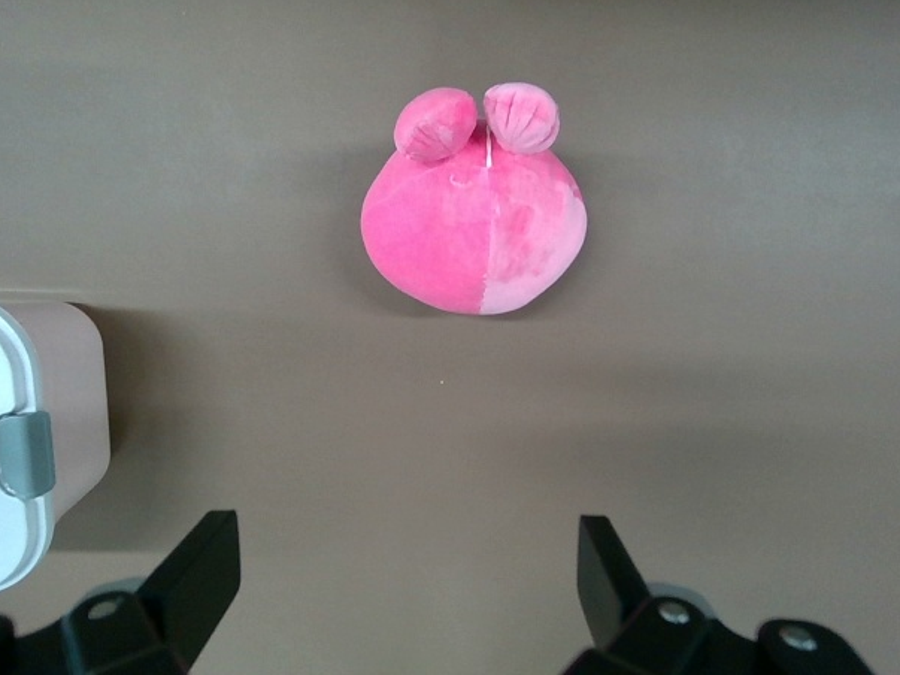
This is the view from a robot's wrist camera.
If the gripper was sweeping rightward in the camera view to line up with the lid and stopped now, which describes its error, overshot or stopped short?
A) stopped short B) overshot
B
If you extend the line from the toy through the lid beyond the lid, does it keep heading right or left horizontally?
A) left B) right
A
